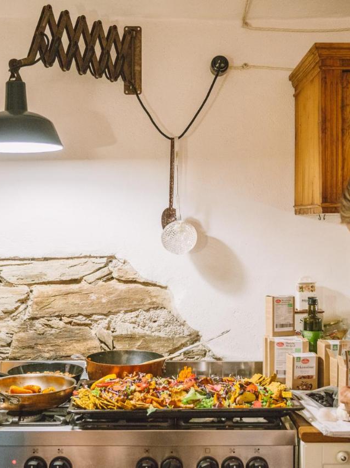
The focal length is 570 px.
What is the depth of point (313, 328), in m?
2.39
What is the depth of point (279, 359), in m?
2.29
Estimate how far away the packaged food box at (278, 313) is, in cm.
237.1
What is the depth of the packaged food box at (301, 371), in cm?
218.2
